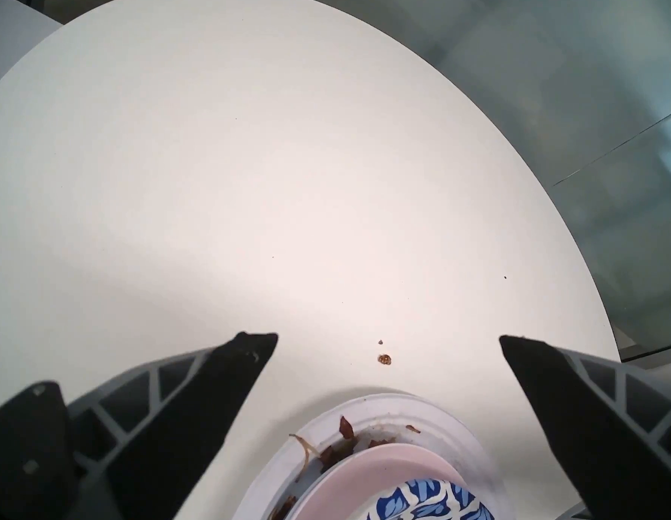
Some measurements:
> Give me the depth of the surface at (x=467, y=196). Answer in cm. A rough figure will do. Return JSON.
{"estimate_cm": 50}
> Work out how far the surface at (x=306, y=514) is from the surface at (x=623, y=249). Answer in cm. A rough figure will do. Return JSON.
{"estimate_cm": 125}
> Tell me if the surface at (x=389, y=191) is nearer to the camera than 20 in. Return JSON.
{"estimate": true}
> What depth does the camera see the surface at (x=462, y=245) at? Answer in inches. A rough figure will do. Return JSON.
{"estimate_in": 17}
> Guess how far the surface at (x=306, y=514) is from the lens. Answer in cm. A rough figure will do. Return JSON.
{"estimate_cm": 19}
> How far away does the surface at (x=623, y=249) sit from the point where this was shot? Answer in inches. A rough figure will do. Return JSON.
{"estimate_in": 40}
